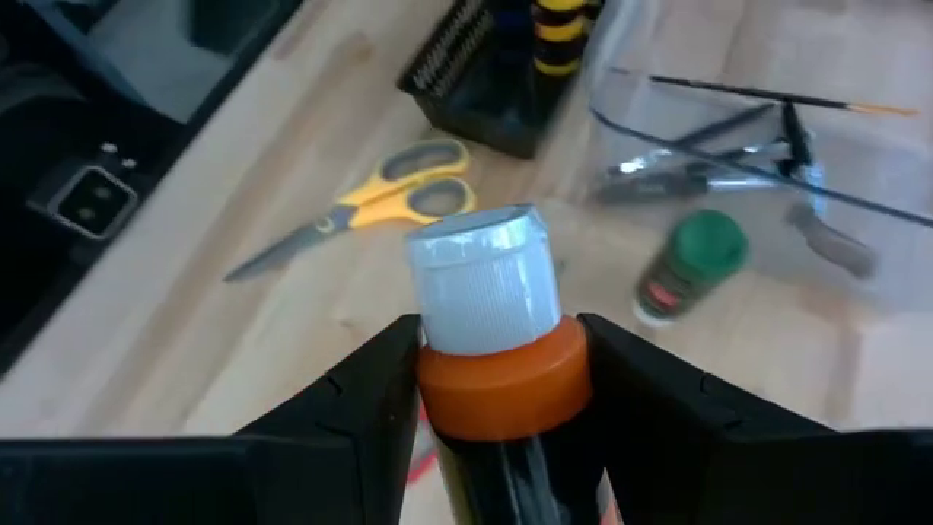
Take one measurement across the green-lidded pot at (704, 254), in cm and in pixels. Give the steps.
True size ≈ 3.1 cm
Edges: (666, 243), (706, 294)
Size in the image = sqrt((706 - 666)^2 + (294 - 243)^2) = 65 px
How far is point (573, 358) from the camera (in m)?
0.082
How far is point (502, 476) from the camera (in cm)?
8.0
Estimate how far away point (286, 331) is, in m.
0.314
